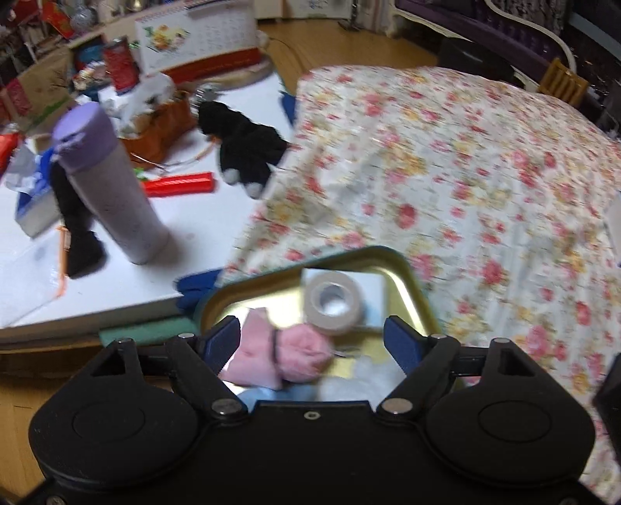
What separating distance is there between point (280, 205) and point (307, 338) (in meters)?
0.130

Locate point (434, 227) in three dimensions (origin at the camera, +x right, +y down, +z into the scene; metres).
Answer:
(0.110, -0.023, 0.249)

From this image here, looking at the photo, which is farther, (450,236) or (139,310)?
(139,310)

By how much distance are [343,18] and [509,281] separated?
2.476 meters

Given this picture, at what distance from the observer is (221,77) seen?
1.561ft

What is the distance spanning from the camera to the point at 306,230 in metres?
0.289

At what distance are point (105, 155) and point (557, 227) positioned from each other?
42.1 centimetres

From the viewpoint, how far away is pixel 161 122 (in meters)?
0.357

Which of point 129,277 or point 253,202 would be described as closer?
point 129,277

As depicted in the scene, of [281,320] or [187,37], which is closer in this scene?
[281,320]

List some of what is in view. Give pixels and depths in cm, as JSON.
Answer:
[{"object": "matt tape roll", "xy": [332, 307], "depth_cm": 21.5}]

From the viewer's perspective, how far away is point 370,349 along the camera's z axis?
22.0 centimetres

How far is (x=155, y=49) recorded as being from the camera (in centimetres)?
38.1

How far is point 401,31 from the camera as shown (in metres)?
1.586

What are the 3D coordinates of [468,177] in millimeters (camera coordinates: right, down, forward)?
(161, -78, 264)

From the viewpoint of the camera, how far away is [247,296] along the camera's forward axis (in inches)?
10.20

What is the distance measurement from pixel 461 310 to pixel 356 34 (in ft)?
7.136

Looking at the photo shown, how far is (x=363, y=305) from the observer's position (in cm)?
21.1
